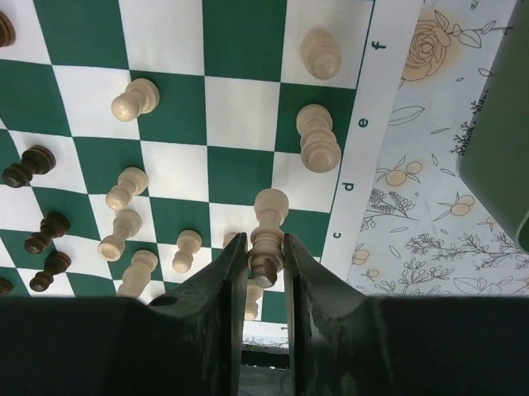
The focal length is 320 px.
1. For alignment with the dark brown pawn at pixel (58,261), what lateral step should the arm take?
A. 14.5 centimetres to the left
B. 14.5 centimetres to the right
A
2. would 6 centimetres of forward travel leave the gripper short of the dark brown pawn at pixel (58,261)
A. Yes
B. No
B
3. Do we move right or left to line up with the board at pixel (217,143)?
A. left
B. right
A
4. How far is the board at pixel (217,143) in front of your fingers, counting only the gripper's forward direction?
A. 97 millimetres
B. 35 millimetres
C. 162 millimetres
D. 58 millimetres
D
